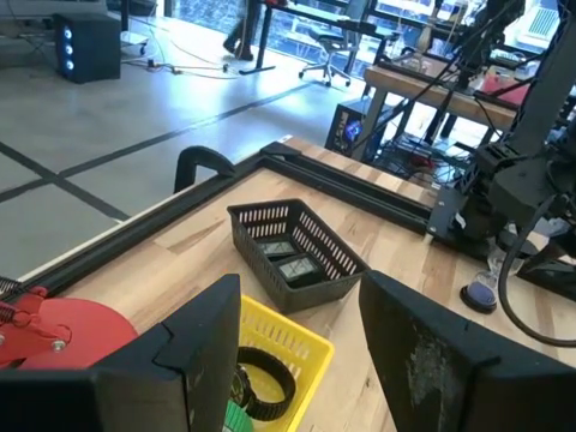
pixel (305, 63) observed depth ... 4.837 meters.
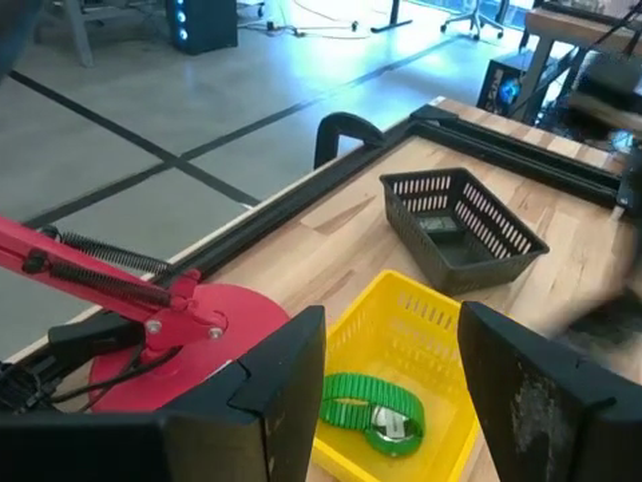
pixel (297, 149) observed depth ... 2.369 meters.
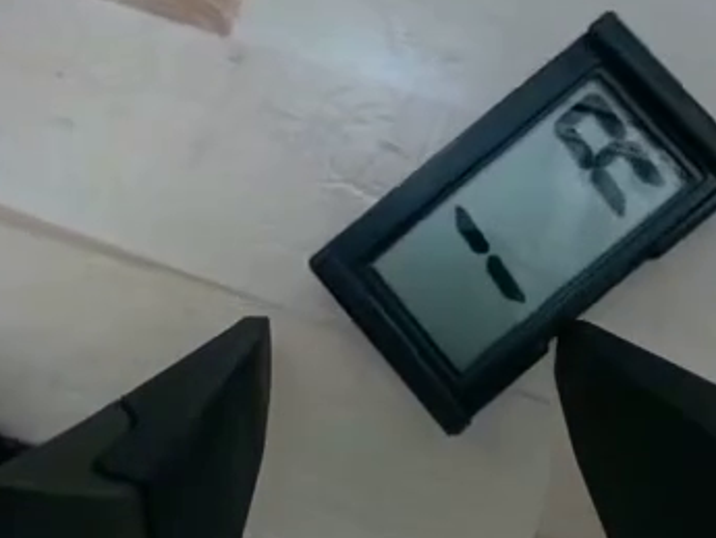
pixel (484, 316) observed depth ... 0.111 meters.
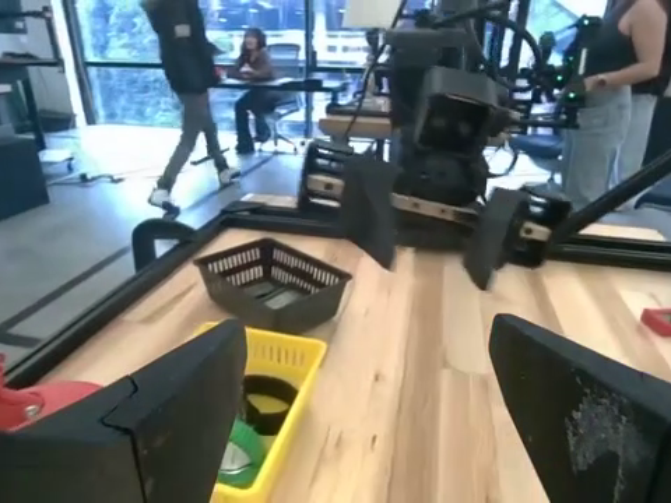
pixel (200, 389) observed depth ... 0.077 meters.
